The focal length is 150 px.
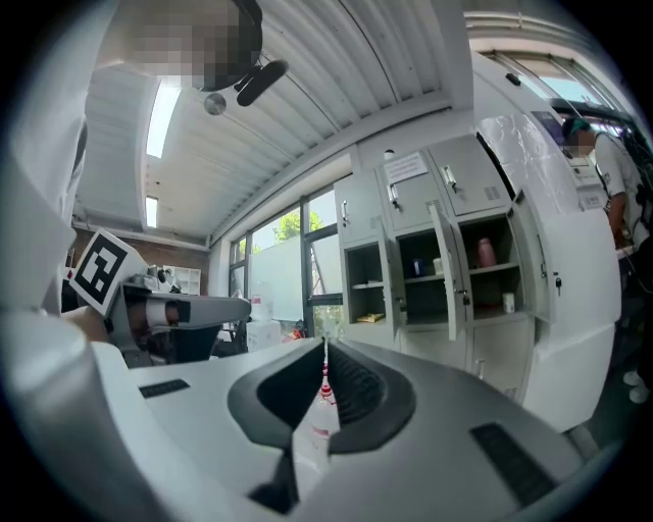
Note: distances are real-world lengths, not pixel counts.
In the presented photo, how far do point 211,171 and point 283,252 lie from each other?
5.468 feet

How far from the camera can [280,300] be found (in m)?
2.335

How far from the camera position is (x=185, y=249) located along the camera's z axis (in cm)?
327.5

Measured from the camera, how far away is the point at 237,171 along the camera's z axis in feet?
6.172

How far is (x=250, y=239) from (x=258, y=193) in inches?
46.47

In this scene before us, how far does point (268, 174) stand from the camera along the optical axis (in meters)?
2.081

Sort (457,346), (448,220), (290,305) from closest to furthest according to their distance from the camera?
(457,346)
(448,220)
(290,305)

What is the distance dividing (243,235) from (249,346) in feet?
8.816

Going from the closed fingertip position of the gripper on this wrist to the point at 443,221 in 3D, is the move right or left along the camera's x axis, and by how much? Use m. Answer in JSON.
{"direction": "right", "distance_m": 0.411}

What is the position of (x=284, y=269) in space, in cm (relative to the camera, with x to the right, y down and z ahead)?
(-69.5, 13.7, 236.5)

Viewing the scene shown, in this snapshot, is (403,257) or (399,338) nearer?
(399,338)

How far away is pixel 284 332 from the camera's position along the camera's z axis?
2.196m

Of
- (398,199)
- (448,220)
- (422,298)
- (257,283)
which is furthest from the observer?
(257,283)

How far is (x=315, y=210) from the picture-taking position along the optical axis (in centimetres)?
217.1

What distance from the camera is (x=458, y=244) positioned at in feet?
1.774

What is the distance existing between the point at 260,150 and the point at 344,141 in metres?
1.062

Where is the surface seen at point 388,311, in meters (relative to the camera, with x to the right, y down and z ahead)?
(0.190, 0.161, 0.458)

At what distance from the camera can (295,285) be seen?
217.3 centimetres

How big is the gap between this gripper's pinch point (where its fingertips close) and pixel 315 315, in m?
1.972

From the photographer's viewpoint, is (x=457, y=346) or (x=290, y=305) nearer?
(x=457, y=346)

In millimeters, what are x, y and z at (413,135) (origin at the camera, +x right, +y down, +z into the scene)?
(822, -1215, 1120)

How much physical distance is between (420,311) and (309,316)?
1.392 m

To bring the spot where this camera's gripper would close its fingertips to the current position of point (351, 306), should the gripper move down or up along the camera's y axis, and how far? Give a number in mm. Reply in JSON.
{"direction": "down", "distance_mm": 199}

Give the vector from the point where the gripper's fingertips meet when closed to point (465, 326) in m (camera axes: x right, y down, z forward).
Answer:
(0.573, 0.218, 0.373)

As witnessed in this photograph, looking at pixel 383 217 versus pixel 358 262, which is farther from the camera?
pixel 358 262

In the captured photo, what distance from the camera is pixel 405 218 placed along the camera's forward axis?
692mm

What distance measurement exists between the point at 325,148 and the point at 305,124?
35.9cm
